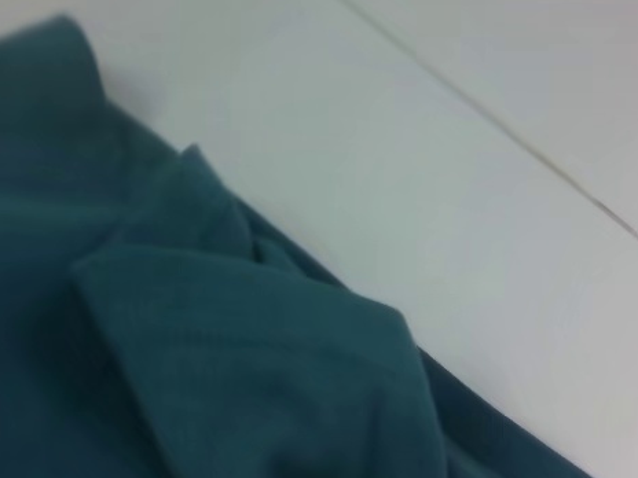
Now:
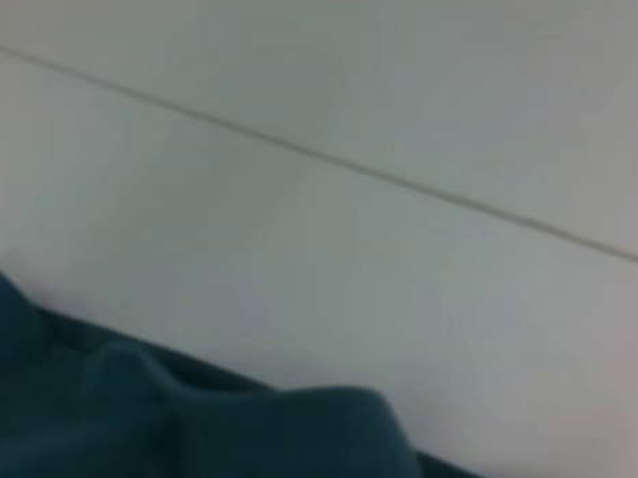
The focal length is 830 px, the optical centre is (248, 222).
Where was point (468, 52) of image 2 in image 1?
[578, 26]
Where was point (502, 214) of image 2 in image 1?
[572, 189]
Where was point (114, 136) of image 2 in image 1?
out of view
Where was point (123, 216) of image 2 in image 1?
[199, 31]
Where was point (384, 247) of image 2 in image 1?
[454, 173]
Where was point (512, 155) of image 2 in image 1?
[595, 139]
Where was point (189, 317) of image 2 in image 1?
[243, 158]
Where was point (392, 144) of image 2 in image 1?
[486, 80]
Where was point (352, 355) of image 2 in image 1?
[398, 260]
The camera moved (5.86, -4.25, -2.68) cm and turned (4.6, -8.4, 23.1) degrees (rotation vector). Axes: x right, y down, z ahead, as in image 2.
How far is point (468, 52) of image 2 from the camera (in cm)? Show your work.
In image 1: (578, 26)
Lens distortion: small
Without the rotation = (578, 26) rotated by (-4.6, 8.4, -23.1) degrees = (618, -59)
Shift in x = 618 - 468 = 150 px
Pixels from centre = 618 - 248 = 370 px
Depth = (focal length * move right - pixels from centre * move ahead) / shift = (830 * 5.86 - 370 * (-2.68)) / 150 = (4863.8 - (-991.6)) / 150 = 5855.4 / 150 = 39.0 cm
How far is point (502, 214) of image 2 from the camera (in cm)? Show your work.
In image 1: (572, 189)
Lens distortion: small
Without the rotation = (572, 189) rotated by (-4.6, 8.4, -23.1) degrees = (687, 96)
Shift in x = 687 - 502 = 185 px
Pixels from centre = 687 - 248 = 439 px
Depth = (focal length * move right - pixels from centre * move ahead) / shift = (830 * 5.86 - 439 * (-2.68)) / 185 = (4863.8 - (-1176.52)) / 185 = 6040.32 / 185 = 32.7 cm
